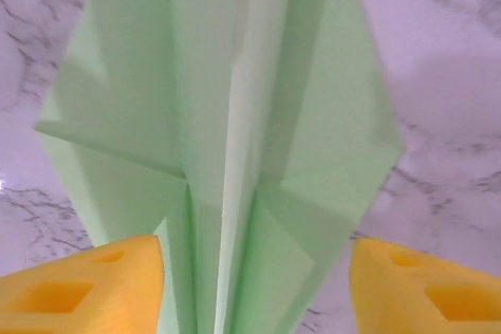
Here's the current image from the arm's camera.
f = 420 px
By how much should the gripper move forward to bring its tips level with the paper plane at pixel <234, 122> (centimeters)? 5.1
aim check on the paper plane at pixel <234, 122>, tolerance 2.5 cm Yep.
